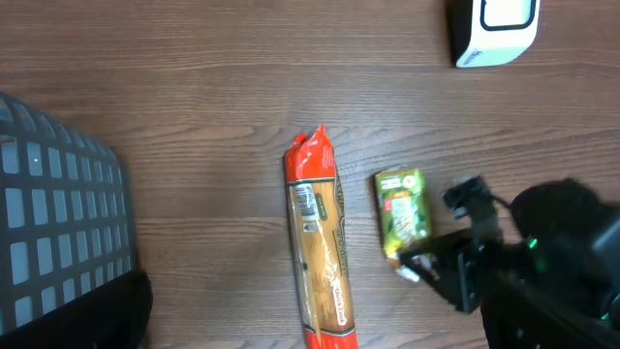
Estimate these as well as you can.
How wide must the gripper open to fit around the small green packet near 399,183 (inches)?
2.4 in
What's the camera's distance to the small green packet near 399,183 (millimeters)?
390 mm
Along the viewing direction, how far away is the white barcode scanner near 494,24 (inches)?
15.6 in
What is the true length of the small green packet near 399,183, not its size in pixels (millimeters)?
96 mm
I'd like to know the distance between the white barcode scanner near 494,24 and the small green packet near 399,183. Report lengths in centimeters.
23.6 cm
